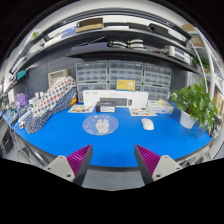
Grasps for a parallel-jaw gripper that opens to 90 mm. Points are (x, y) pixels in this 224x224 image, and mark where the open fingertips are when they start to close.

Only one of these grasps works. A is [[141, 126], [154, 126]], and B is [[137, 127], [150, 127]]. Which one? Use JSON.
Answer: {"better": "A", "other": "finger_hits_object"}

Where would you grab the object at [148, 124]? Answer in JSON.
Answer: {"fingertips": [[142, 127], [154, 126]]}

